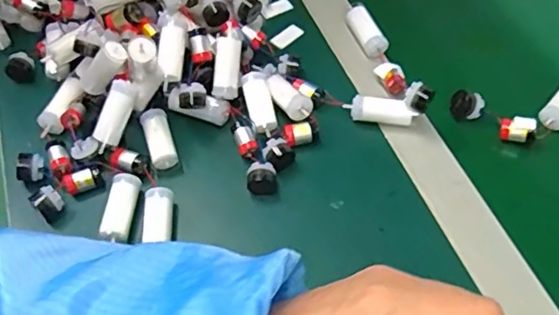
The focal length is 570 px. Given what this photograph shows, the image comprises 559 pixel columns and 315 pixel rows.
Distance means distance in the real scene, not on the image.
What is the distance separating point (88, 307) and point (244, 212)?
16.5 centimetres

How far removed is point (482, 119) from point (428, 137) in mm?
54

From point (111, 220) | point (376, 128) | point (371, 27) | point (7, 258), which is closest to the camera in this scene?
point (7, 258)

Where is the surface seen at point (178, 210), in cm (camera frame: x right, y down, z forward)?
(-7.6, 4.0, 42.6)

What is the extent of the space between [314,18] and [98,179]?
0.249 meters

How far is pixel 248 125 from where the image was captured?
448mm

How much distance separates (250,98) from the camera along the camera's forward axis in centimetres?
45.8

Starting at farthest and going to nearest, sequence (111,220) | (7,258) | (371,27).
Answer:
1. (371,27)
2. (111,220)
3. (7,258)

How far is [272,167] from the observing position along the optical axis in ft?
1.399

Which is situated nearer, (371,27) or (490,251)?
(490,251)

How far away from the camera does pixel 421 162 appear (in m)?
0.444

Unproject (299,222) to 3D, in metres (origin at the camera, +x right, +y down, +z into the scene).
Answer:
(0.015, 0.048, 0.419)

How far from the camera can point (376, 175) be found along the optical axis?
43.7 cm

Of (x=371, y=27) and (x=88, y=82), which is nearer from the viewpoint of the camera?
(x=88, y=82)

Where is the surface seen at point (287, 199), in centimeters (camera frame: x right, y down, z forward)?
(0.6, 3.2, 42.7)

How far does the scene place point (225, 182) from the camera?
437 mm

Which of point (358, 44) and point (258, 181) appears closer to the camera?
point (258, 181)

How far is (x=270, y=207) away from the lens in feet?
1.396

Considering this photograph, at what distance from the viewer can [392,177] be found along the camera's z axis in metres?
0.438

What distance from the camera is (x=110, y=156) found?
0.436m

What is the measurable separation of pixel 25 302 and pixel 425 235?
0.891ft

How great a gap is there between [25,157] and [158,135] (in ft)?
0.331

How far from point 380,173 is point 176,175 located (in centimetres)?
15.9
